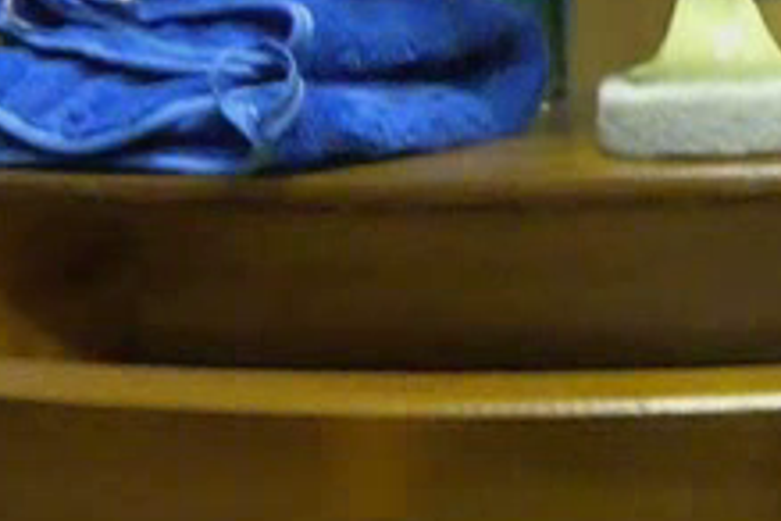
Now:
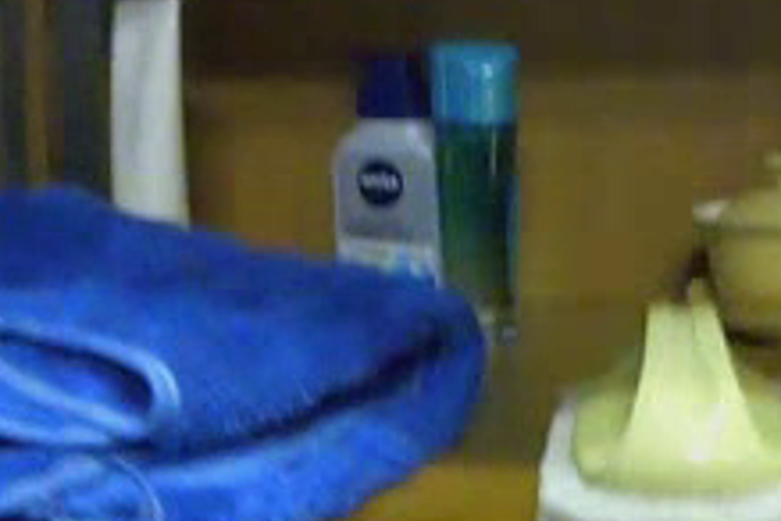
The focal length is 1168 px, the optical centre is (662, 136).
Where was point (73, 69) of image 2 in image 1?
out of view
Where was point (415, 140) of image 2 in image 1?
out of view
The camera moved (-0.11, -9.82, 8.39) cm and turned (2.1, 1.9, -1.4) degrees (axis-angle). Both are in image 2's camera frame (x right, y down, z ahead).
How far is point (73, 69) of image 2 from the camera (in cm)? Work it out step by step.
Same point in image 1: out of view, so can't triangulate
Depth ≈ 48.6 cm
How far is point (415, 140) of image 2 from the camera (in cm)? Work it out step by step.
Same point in image 1: out of view, so can't triangulate
Depth ≈ 50.3 cm
